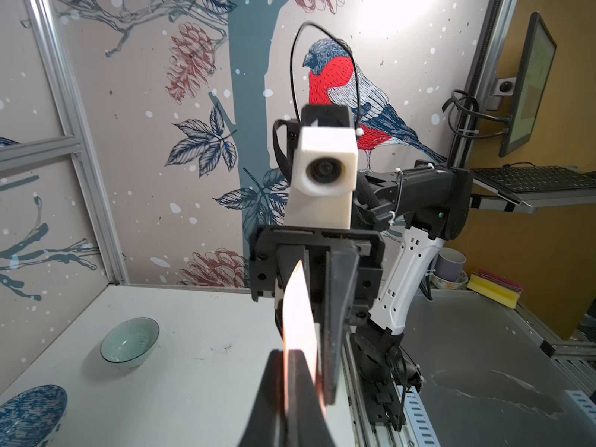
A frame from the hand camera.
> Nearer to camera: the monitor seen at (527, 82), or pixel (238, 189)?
The monitor seen at (527, 82) is nearer.
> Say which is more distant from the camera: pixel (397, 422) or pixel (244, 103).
Pixel (244, 103) sits farther back.
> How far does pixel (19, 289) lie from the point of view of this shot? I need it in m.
It's roughly 0.562 metres from the lens.
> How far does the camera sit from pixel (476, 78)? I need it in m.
Approximately 0.612 metres.
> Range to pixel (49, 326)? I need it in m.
Roughly 0.627 metres.
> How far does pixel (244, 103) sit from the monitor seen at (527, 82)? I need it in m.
Approximately 0.607 metres.
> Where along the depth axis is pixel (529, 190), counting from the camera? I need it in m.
0.567 metres from the camera.
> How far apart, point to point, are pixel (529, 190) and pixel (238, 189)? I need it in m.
Roughly 0.706 metres.
